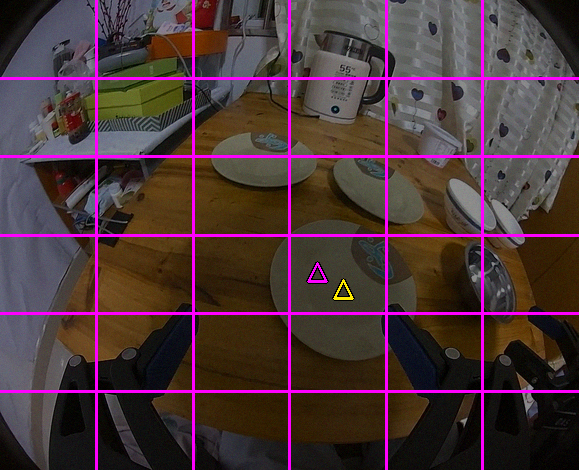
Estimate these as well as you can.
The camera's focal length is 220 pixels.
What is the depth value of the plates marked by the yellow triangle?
20.3 centimetres
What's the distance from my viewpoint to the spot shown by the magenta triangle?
21.0 centimetres
